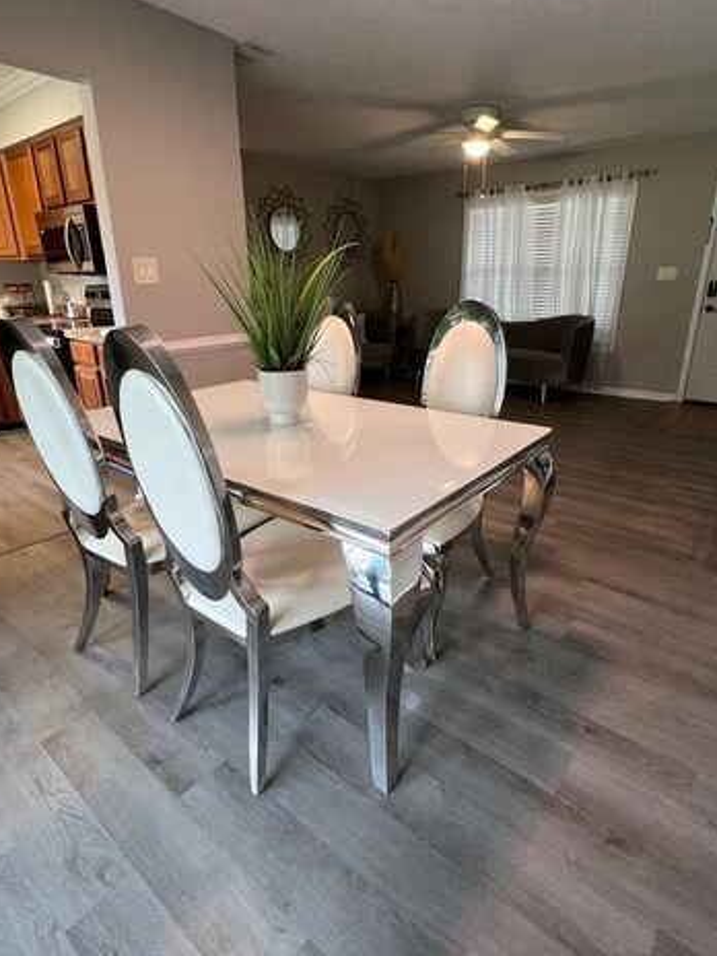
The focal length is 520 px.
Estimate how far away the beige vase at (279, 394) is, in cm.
162.4
